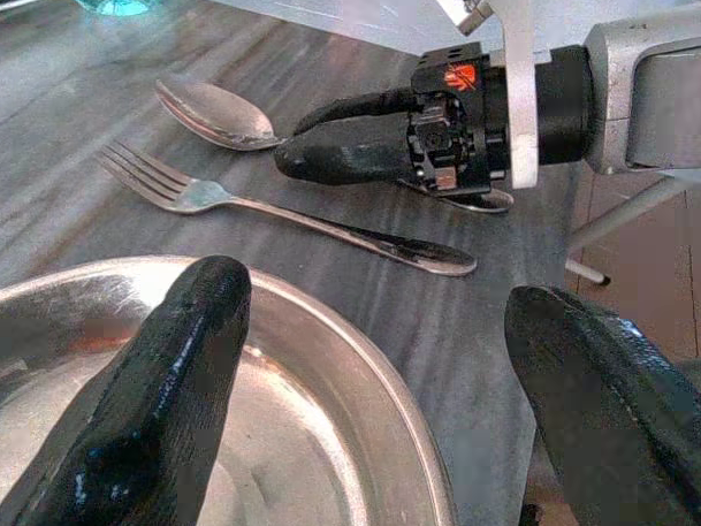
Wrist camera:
Prompt: how much further is the surface at (687,39) than the surface at (602,333) from the cam
No need to be exact.
Response: 79 mm

Prompt: What's the camera's distance to the surface at (391,520)? No need to be exact.
Response: 123 mm

Prompt: Say how far the surface at (391,520) is from the surface at (534,463). No need to be exact.
Response: 57 mm

Prompt: the depth at the surface at (382,85)? No need to be exact.
Response: 306 mm

